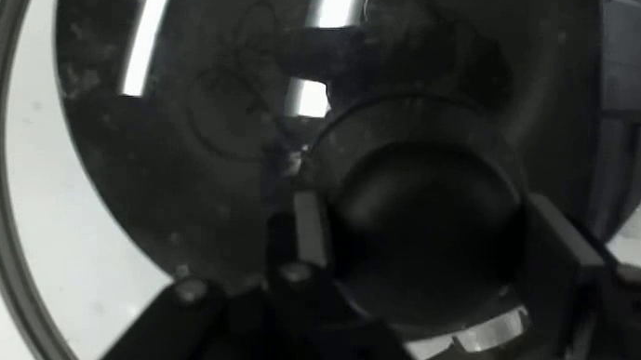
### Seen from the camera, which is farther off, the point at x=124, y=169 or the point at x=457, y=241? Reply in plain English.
The point at x=124, y=169, it's more distant.

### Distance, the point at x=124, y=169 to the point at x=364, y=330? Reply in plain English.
Estimated: 14.0 cm.

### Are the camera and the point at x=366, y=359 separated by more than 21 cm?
No.

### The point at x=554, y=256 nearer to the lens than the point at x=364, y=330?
No.

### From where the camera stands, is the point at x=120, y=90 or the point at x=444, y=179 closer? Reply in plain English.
The point at x=444, y=179 is nearer.

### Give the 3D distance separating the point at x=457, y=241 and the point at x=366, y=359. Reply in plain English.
I get 7.0 cm.

